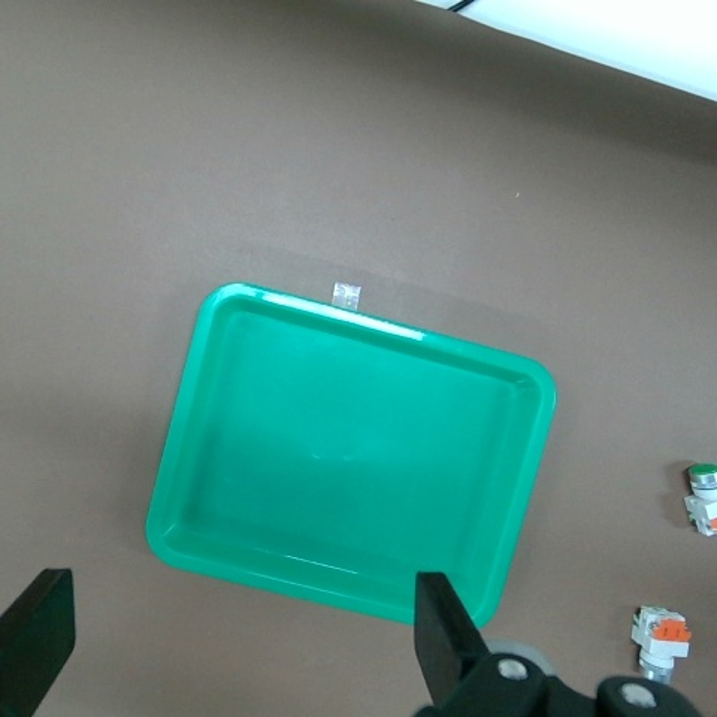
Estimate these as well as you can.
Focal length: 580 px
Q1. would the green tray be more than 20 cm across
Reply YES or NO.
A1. YES.

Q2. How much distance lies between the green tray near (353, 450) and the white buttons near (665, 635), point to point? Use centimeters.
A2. Going straight from the green tray to the white buttons covers 34.2 cm.

